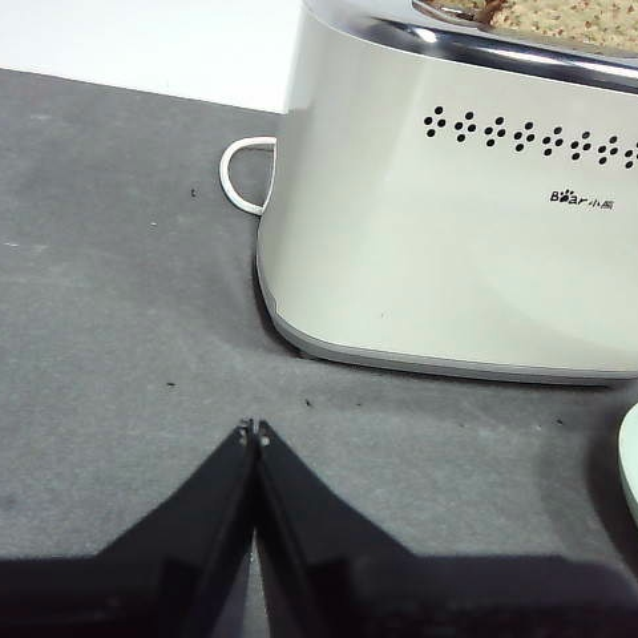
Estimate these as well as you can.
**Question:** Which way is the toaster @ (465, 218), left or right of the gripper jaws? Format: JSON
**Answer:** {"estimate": "right"}

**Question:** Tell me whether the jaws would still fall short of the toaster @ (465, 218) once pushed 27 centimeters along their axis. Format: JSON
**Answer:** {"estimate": false}

